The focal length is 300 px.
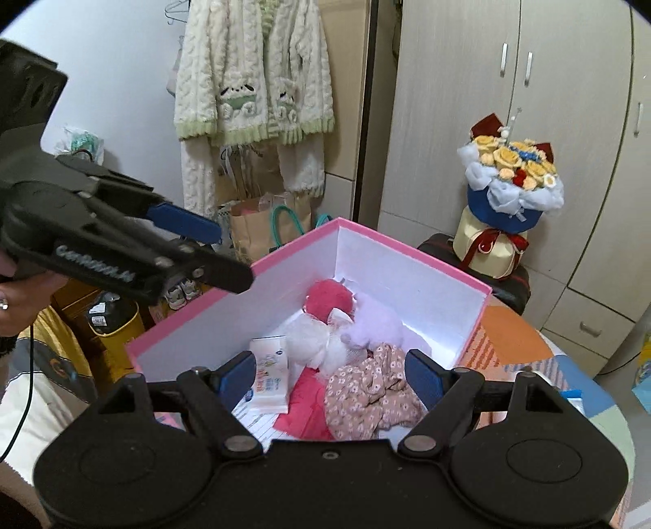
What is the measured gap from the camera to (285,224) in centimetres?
113.2

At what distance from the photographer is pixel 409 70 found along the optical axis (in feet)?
2.33

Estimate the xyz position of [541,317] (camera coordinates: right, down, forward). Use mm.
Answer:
(737, 107, 863)

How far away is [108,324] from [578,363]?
5.620ft

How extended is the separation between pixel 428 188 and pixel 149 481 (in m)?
0.98

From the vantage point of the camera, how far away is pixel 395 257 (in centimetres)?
34.5

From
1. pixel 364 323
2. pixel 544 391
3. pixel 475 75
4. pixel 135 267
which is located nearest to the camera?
pixel 544 391

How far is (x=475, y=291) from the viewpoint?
293 millimetres

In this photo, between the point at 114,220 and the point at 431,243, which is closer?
the point at 114,220

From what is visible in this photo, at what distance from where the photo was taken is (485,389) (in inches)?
3.35

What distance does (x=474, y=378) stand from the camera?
8.9 cm

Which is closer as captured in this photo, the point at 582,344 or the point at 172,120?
the point at 582,344

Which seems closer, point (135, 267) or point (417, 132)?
point (135, 267)

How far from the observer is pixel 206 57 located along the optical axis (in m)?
0.61

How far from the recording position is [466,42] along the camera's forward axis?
569 millimetres

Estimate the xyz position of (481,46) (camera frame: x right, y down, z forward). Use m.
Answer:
(0.417, -0.656, 0.552)

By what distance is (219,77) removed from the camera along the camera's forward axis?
676 mm

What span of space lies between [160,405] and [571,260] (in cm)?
102.4

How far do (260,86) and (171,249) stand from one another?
0.89 metres

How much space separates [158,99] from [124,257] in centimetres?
145.4

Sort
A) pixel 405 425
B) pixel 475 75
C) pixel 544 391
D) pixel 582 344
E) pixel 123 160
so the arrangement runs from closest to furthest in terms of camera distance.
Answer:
pixel 544 391 → pixel 405 425 → pixel 475 75 → pixel 582 344 → pixel 123 160

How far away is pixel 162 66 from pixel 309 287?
4.455 ft

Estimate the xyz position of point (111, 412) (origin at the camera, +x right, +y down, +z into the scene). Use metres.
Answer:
(-0.060, 0.035, 0.062)
